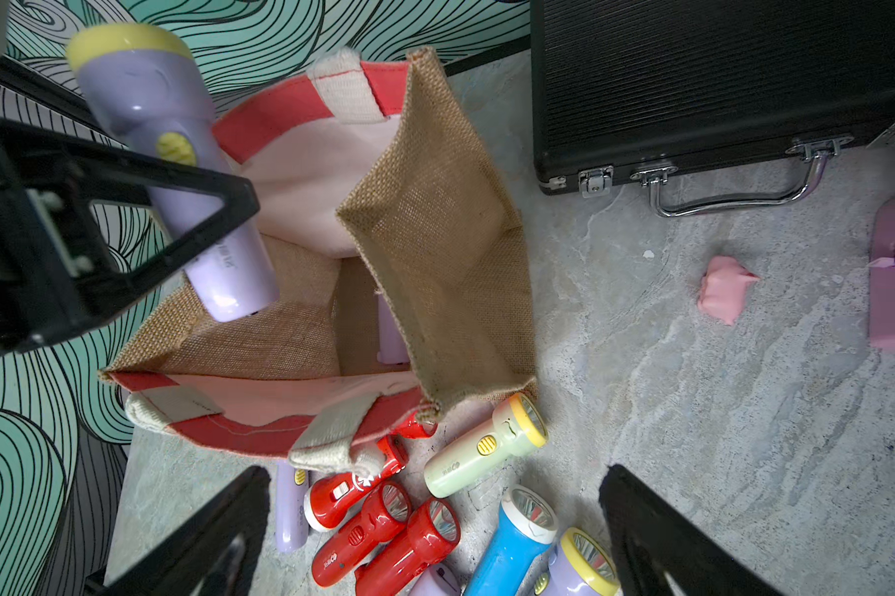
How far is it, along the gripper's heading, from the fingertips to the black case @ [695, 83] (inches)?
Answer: About 9.8 inches
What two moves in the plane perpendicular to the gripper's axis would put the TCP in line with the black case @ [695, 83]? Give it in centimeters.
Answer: Right by 21.3 centimeters, up by 11.0 centimeters
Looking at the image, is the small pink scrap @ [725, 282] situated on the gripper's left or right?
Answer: Right
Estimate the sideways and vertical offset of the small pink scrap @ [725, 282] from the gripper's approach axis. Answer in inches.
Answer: Right by 9.1 inches, down by 0.8 inches
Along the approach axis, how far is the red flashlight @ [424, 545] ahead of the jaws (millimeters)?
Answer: About 117 millimeters
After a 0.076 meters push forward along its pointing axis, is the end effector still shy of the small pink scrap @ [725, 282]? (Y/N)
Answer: Y
